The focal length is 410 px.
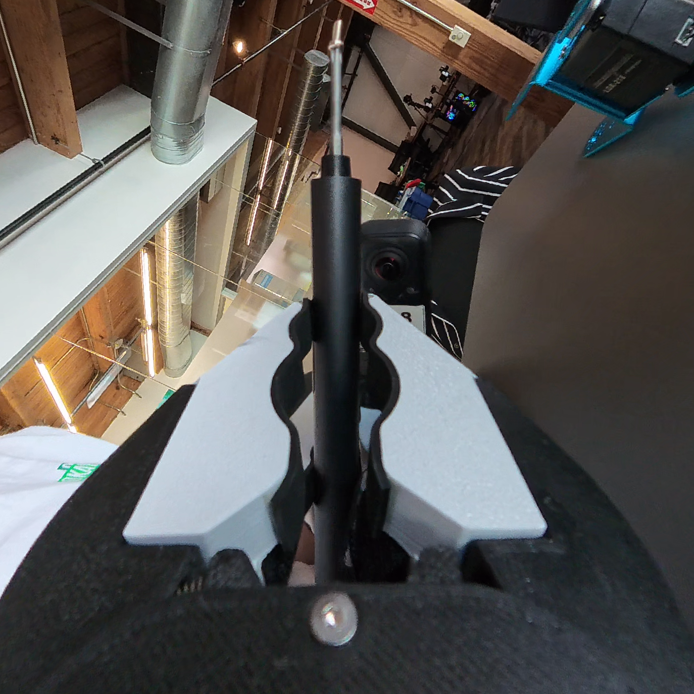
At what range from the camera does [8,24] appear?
7.086 ft

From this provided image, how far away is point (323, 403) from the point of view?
13.7cm

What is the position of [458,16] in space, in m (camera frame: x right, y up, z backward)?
(0.726, 2.171, -2.617)

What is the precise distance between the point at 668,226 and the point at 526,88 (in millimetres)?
106

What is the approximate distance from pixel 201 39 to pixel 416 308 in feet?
9.874

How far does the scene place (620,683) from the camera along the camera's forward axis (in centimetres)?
4.7

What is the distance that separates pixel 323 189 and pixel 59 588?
0.377ft

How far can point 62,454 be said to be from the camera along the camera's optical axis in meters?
0.356

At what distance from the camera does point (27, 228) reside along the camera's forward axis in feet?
7.735

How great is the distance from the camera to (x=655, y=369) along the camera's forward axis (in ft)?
0.450

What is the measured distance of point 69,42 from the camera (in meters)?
2.643

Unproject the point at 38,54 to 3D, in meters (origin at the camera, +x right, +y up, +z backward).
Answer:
(-1.773, 1.680, -2.253)

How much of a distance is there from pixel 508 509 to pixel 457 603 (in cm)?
2.1

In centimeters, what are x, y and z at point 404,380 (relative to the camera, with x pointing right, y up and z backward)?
(1.3, -0.8, -9.5)

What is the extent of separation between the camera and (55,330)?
2.303 m

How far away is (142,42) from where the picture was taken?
9.966 ft

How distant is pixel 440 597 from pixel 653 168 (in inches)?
8.50

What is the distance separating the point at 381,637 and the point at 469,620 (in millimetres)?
11
